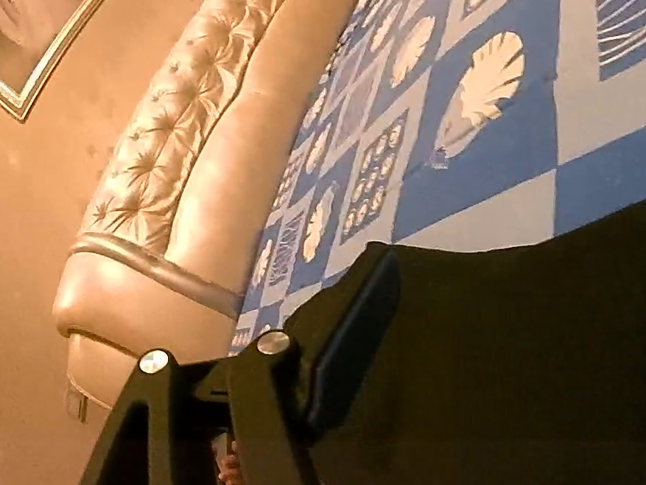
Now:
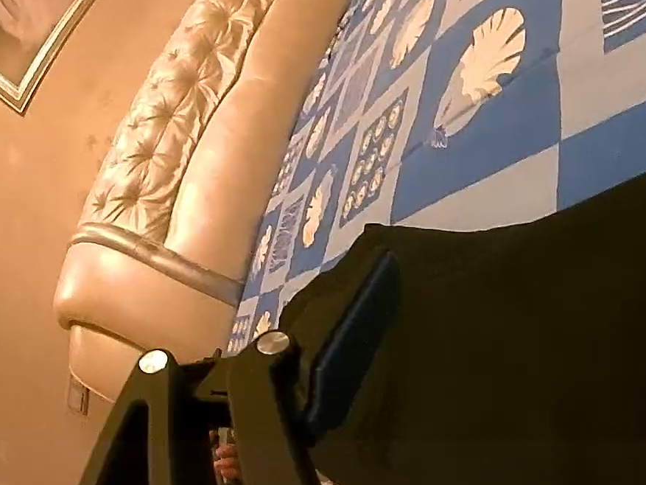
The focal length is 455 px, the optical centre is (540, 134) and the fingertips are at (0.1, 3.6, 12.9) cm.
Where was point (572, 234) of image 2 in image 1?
[570, 254]
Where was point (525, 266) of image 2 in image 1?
[523, 289]
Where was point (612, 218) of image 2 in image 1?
[605, 245]
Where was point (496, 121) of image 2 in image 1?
[495, 145]
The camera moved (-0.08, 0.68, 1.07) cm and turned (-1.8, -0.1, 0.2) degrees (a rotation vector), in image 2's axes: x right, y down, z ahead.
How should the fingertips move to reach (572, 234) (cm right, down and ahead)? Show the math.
Same point in image 1: (570, 254)
Lens distortion: small
Without the rotation = (570, 254) rotated by (1.8, 0.1, -0.2) degrees = (571, 239)
Disparity in y = 239 - 234 = 5 px, too small to triangulate
Depth ≈ 20.4 cm
Right of the camera = (x - centre x) × depth / focal length = (572 - 540) × 20.4 / 455 = 1.4 cm
Down from the camera = (y - centre y) × depth / focal length = (234 - 134) × 20.4 / 455 = 4.5 cm
From the fingertips = (right, down, depth) - fingertips = (1.4, 4.5, 20.4) - (0.1, 3.6, 12.9) = (1.3, 0.9, 7.5) cm
Would the fingertips close on that exact spot? no
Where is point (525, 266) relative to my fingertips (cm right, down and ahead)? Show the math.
Same point in image 1: (523, 289)
Lens distortion: small
Without the rotation = (523, 289) rotated by (1.8, 0.1, -0.2) degrees = (524, 273)
Disparity in y = 273 - 266 = 7 px, too small to triangulate
Depth ≈ 21.9 cm
Right of the camera ≈ -0.8 cm
Down from the camera ≈ 6.5 cm
From the fingertips = (right, down, depth) - fingertips = (-0.8, 6.5, 21.9) - (0.1, 3.6, 12.9) = (-0.9, 2.9, 9.0) cm
Would the fingertips close on that exact spot? no
